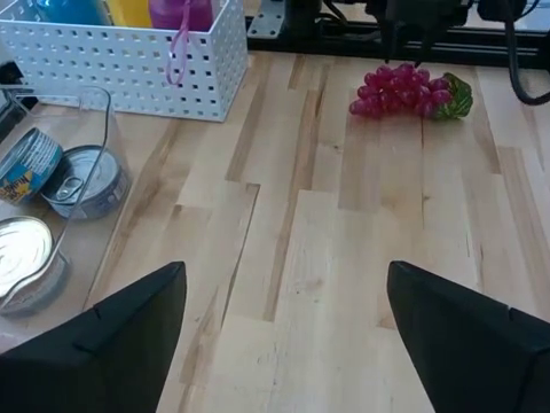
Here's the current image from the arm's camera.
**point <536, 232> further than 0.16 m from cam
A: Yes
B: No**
A

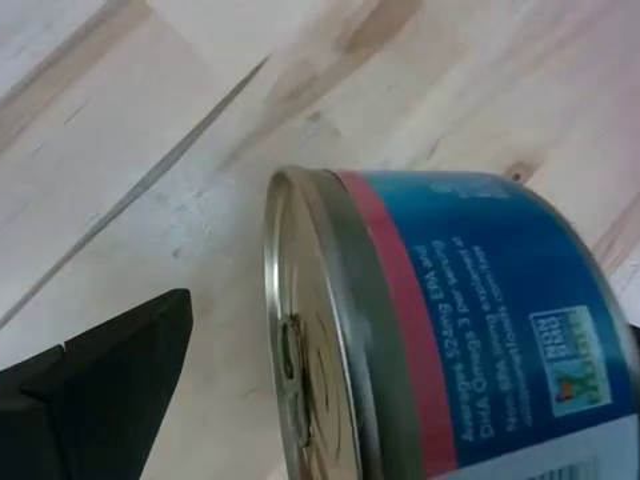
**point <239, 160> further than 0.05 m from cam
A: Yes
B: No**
A

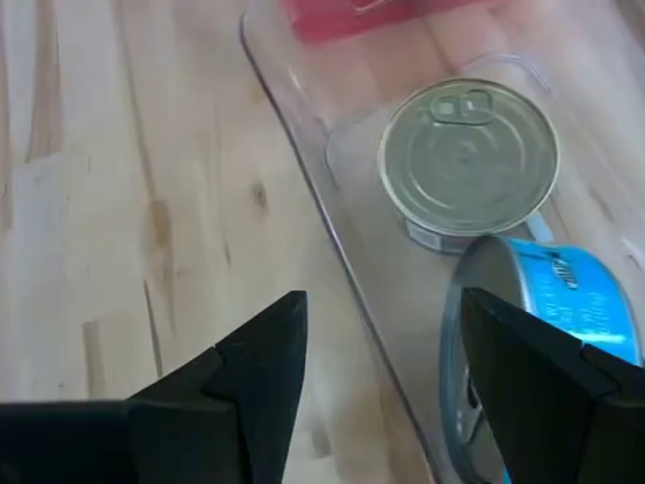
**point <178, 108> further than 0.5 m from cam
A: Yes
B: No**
B

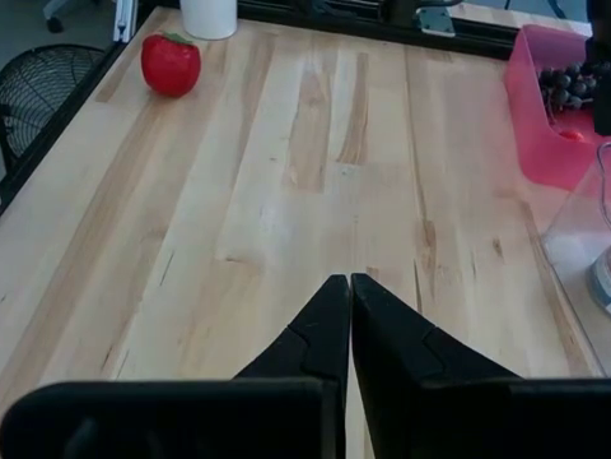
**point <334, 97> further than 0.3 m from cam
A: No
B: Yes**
B

